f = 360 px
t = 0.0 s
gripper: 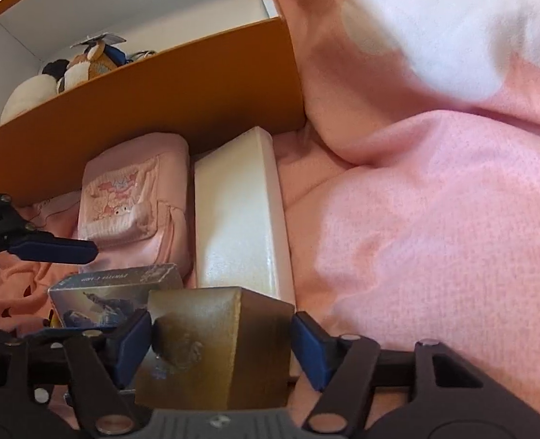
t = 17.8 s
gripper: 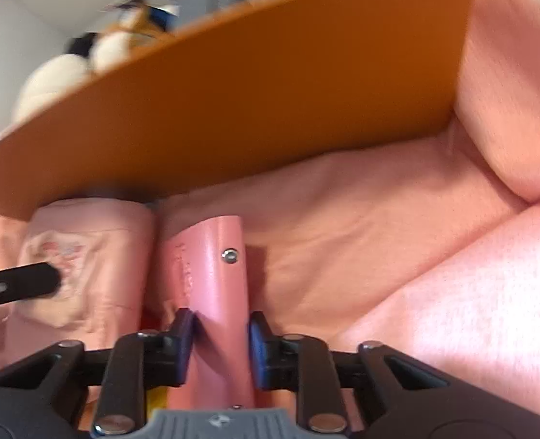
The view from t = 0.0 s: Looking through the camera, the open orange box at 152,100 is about 0.210 metres away.
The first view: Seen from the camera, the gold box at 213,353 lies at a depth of 0.119 metres.
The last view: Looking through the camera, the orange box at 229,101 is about 0.128 metres away.
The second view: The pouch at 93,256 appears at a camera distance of 0.171 metres.
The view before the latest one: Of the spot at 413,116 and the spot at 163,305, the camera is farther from the spot at 413,116.
